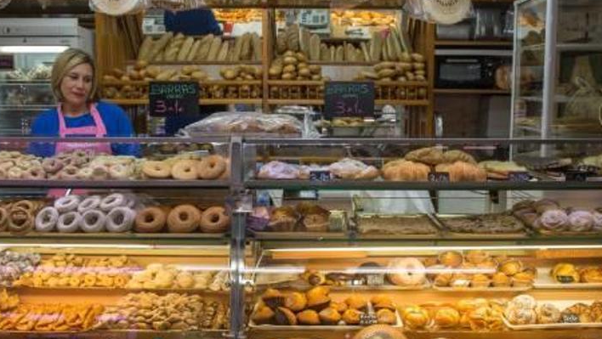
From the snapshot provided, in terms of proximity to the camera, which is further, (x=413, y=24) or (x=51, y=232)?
(x=413, y=24)

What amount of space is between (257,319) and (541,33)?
3.49m

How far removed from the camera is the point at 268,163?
2618 mm

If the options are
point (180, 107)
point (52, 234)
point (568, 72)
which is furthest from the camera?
point (568, 72)

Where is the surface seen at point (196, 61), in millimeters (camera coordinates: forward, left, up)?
(5370, 837, 868)

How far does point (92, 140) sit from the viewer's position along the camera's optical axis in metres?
2.54

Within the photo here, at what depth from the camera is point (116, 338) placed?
2573mm

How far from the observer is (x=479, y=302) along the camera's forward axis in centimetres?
271

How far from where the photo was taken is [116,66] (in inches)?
213

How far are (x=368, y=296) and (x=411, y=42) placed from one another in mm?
3340

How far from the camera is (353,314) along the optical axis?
2.62 metres

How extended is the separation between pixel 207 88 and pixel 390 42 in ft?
5.11

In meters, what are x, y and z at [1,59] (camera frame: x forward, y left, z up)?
(5.95, 2.66, 0.97)

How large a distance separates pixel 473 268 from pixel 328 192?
700 mm

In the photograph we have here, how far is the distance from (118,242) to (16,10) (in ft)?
16.4

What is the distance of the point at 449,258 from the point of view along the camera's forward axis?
9.25 feet

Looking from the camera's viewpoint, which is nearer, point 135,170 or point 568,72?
point 135,170

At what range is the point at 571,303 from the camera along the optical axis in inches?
109

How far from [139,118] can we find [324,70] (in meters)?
1.61

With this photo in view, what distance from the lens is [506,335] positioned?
2.61 m

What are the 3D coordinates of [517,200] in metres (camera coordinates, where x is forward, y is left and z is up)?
(2.99, -0.98, -0.14)

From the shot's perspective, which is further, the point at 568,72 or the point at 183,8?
the point at 568,72

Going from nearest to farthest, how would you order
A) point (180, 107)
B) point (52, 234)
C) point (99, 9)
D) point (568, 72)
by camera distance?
point (52, 234) < point (99, 9) < point (180, 107) < point (568, 72)
